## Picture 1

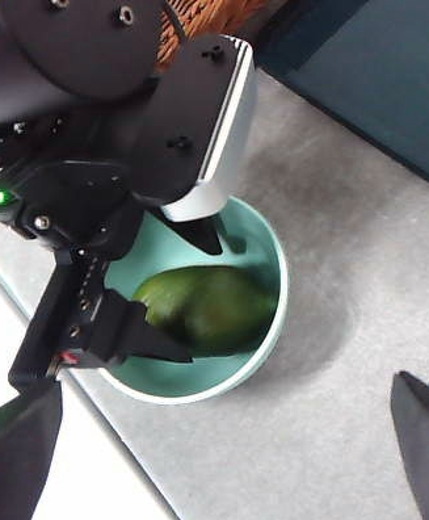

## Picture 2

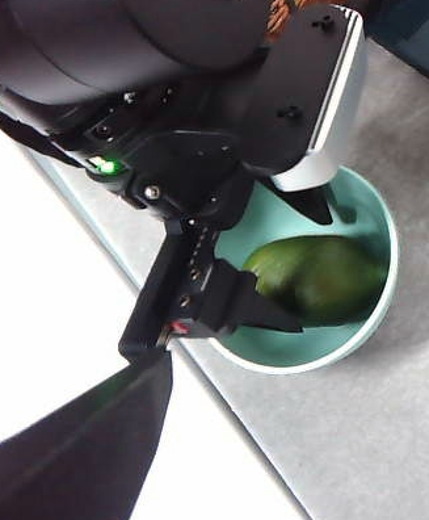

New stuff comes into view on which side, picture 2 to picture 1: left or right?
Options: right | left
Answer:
right
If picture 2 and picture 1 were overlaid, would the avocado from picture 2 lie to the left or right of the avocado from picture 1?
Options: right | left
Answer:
right
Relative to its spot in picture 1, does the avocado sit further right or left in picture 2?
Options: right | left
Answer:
right
